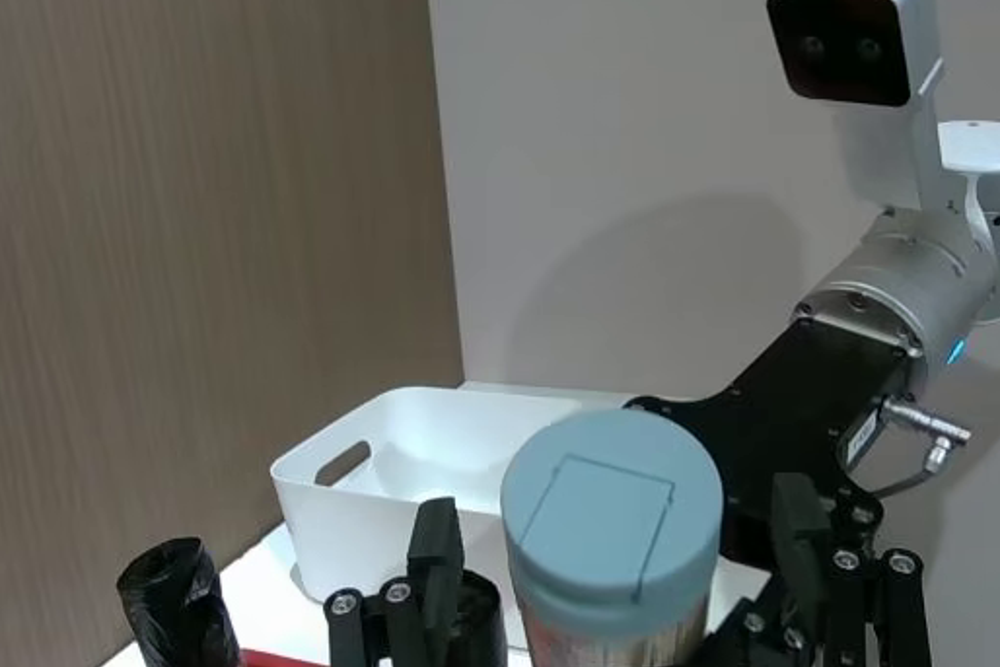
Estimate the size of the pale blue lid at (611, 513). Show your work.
Physical span: about 5.0 cm
Edge pixels: (611, 411), (611, 638)
Apparent span = 638 - 411 = 227 px
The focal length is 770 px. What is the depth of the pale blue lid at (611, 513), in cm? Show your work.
Distance from the camera = focal length * physical span / apparent span = 770 * 5.0 / 227 = 17.0 cm
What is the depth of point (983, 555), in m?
0.90
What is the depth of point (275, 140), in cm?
71.6
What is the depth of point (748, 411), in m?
0.25
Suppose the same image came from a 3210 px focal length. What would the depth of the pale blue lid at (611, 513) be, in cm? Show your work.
Distance from the camera = focal length * physical span / apparent span = 3210 * 5.0 / 227 = 70.7 cm
